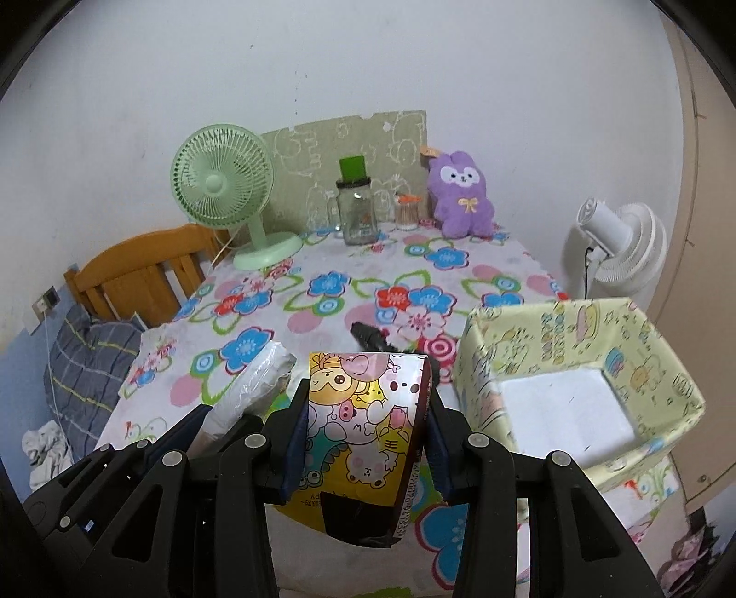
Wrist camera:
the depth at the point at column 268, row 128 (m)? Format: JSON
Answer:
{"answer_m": 0.551}
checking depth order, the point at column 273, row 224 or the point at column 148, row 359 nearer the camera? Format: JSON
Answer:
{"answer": "point at column 148, row 359"}
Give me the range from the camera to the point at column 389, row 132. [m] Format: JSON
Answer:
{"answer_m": 0.567}
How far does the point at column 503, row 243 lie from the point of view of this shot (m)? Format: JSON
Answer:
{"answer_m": 0.534}
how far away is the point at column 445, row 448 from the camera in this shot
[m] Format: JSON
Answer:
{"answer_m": 0.076}
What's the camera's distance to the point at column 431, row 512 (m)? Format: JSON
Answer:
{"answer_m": 0.181}
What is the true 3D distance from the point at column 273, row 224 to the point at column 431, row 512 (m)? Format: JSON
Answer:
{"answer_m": 0.725}
